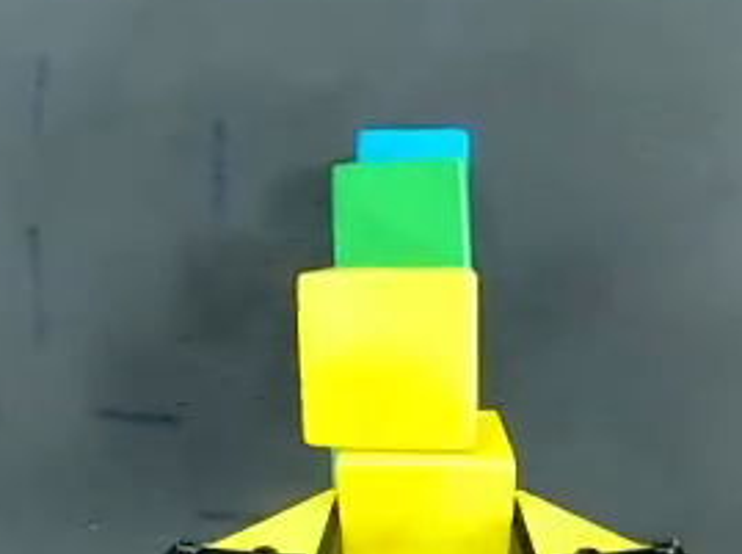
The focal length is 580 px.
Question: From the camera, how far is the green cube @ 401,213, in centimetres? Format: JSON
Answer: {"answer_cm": 12.4}

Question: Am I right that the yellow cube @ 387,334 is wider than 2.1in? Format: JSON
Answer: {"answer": false}

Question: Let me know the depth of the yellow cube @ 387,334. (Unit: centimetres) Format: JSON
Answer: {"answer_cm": 9.6}

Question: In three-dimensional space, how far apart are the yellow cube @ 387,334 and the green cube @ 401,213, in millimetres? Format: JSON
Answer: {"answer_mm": 36}

